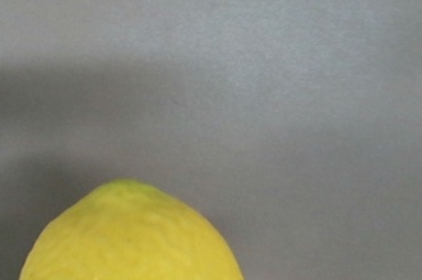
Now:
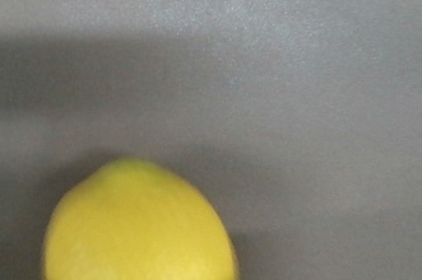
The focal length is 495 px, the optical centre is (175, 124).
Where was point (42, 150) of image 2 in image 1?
[245, 192]
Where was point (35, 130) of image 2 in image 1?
[239, 178]
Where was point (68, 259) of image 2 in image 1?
moved
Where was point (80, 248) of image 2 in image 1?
moved
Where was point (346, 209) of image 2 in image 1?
out of view
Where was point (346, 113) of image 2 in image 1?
out of view
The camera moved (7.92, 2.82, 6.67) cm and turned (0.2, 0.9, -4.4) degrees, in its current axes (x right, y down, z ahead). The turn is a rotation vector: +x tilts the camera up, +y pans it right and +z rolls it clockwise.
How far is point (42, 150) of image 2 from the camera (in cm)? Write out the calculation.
In image 1: (245, 192)
Lens distortion: small
Corrected for the turn = (245, 192) rotated by (-0.2, -0.9, 4.4) degrees = (232, 198)
Shift in x = 232 - 42 = 190 px
Pixels from centre = 232 - 175 = 57 px
Depth = (focal length × move right - pixels from centre × move ahead) / shift = (495 × 7.92 - 57 × 6.67) / 190 = (3920.4 - 380.19) / 190 = 3540.21 / 190 = 18.6 cm
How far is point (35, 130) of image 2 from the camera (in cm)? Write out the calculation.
In image 1: (239, 178)
Lens distortion: small
Corrected for the turn = (239, 178) rotated by (-0.2, -0.9, 4.4) degrees = (227, 184)
Shift in x = 227 - 35 = 192 px
Pixels from centre = 227 - 175 = 52 px
Depth = (focal length × move right - pixels from centre × move ahead) / shift = (495 × 7.92 - 52 × 6.67) / 192 = (3920.4 - 346.84) / 192 = 3573.56 / 192 = 18.6 cm
